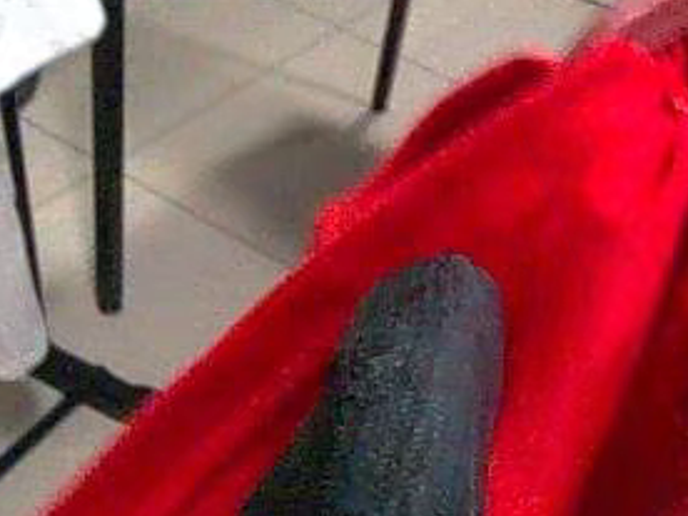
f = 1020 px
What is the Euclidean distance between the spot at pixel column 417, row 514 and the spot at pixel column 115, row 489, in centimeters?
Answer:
5.7 cm
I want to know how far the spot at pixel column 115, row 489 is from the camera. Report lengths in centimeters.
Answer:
11.1 cm
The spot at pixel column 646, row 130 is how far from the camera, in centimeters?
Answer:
10.4 cm
